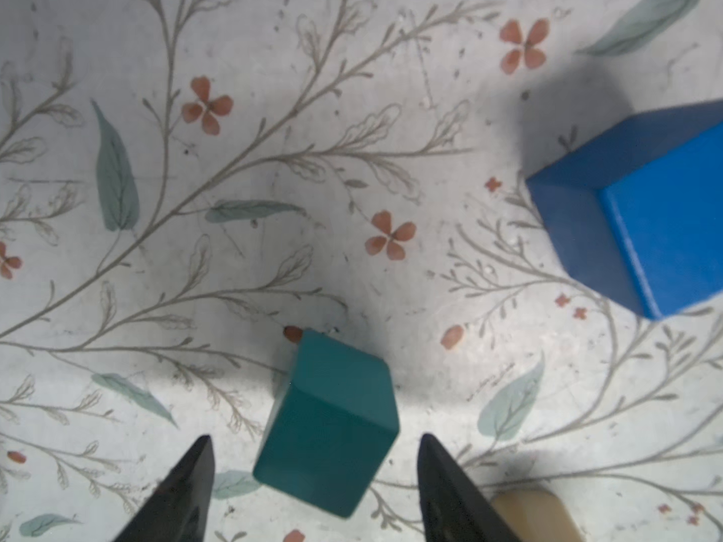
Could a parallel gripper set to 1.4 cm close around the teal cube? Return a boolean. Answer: false
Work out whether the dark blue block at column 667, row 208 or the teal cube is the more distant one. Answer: teal cube
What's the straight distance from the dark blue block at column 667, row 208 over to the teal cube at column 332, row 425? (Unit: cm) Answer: 8.1
